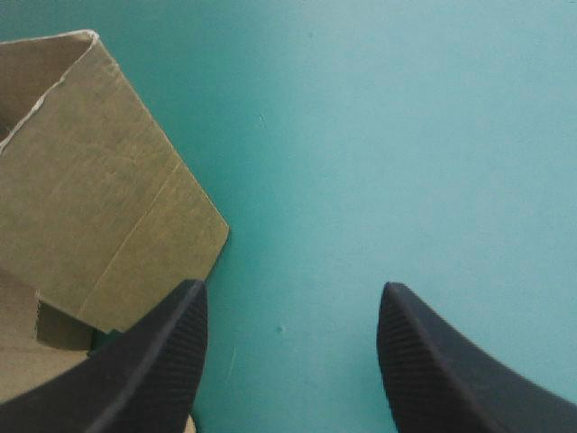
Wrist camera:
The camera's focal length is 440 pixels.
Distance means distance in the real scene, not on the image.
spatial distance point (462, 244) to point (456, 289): 31 mm
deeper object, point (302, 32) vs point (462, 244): point (302, 32)
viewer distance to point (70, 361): 313 mm
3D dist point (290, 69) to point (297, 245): 158 mm
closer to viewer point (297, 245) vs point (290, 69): point (297, 245)
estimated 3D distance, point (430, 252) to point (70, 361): 261 mm
